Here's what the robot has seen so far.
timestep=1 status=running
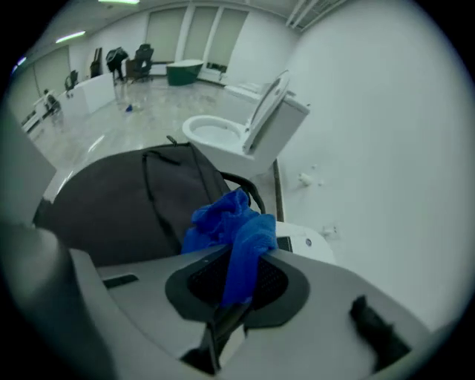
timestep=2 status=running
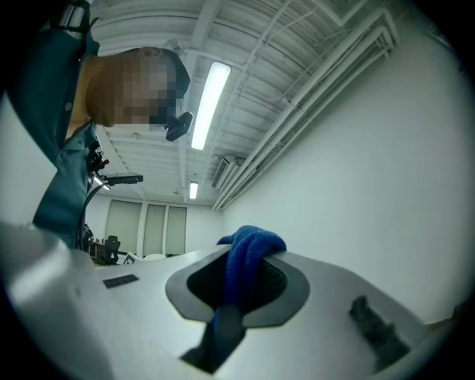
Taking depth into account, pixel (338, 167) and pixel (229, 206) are 3.400 m apart.
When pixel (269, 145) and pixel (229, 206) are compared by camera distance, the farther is pixel (229, 206).
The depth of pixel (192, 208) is 4.210 m.
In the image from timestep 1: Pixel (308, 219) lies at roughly 0.576 m from the camera.
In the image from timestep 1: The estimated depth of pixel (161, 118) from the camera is 1.094 m.
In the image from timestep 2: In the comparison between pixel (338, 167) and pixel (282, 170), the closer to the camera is pixel (338, 167).
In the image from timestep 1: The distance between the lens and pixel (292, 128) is 0.408 m.
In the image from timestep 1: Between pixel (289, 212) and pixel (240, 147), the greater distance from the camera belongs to pixel (289, 212).
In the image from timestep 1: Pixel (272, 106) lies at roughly 0.348 m from the camera.
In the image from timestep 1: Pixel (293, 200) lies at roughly 0.764 m from the camera.
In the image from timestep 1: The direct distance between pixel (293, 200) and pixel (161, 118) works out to 1.725 m.
